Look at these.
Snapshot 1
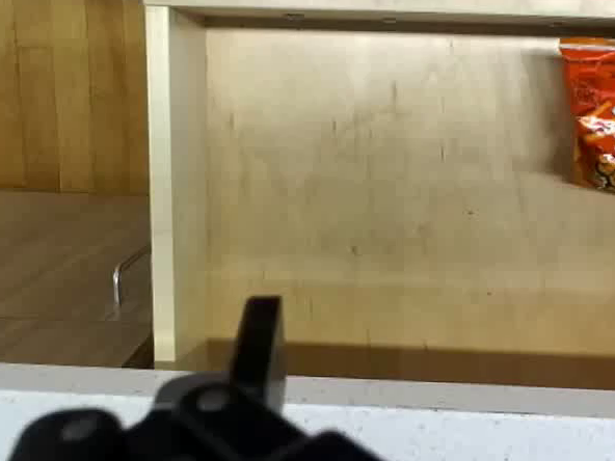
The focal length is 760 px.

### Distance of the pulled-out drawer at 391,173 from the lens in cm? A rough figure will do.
51

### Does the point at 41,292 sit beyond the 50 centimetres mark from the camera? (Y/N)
Y

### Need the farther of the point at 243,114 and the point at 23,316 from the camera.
point at 23,316

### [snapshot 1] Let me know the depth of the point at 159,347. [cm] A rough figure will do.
46

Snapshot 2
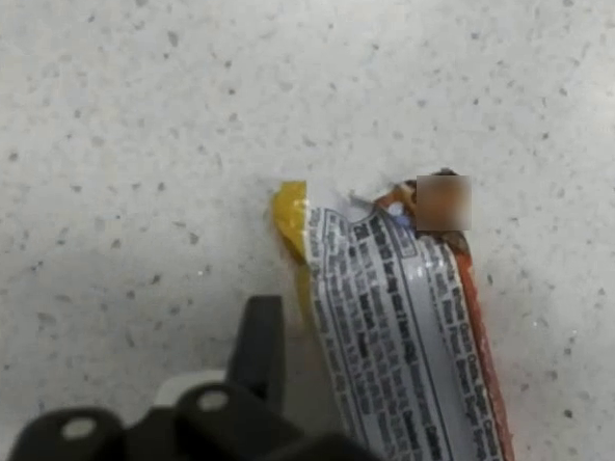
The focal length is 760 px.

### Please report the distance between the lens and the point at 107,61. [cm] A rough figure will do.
20

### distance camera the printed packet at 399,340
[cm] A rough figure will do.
18

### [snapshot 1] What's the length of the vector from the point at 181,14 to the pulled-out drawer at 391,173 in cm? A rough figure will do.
17

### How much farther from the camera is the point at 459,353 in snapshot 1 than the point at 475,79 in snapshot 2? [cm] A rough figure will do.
34

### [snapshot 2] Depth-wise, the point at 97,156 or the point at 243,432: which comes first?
point at 243,432

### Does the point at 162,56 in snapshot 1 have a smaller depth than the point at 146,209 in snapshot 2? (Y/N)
N

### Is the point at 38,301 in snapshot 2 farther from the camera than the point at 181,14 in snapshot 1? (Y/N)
N

